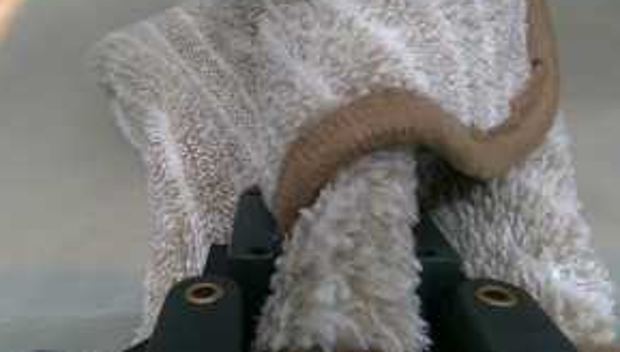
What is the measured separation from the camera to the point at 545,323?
6.4cm

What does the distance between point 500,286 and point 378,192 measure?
0.024 metres

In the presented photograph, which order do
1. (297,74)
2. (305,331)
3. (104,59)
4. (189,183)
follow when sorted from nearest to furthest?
1. (305,331)
2. (297,74)
3. (189,183)
4. (104,59)

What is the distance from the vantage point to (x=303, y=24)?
0.301 ft

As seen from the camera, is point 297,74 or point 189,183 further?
point 189,183

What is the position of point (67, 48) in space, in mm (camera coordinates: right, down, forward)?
(-98, -52, 184)

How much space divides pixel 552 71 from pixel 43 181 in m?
0.144

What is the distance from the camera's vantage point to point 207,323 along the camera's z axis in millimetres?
63

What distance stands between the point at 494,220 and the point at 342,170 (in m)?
0.036

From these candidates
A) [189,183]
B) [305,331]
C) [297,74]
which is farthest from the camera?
[189,183]

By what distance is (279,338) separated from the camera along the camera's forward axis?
0.064 m

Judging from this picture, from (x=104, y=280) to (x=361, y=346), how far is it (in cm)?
8.7

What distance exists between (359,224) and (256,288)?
0.068 ft

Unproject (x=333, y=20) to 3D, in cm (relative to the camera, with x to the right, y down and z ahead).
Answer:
(0.4, -2.9, 9.0)

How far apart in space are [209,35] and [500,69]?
0.271 ft

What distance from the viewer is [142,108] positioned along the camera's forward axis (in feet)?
0.431

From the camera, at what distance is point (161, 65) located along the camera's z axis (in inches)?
5.48

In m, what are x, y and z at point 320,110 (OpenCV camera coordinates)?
(0.002, -0.011, 0.081)

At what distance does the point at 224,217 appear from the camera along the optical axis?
10.5cm

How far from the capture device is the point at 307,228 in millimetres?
74

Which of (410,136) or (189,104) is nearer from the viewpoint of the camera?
(410,136)

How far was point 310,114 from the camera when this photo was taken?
8.1 cm

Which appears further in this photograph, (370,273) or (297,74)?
(297,74)
